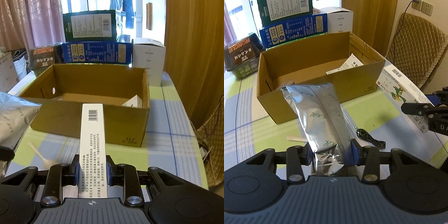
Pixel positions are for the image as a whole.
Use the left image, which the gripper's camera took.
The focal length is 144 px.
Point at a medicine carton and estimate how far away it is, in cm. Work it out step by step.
Location: (92, 141)
Endpoints: (79, 150), (105, 150)
Size in pixels = 105 − 79 = 26 px
Actual size ≈ 2.3 cm
Distance = focal length × actual size / size in pixels = 144 × 2.3 / 26 = 12.7 cm
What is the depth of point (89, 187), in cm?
10.7
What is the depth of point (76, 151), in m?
0.37
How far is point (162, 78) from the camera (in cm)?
62.3
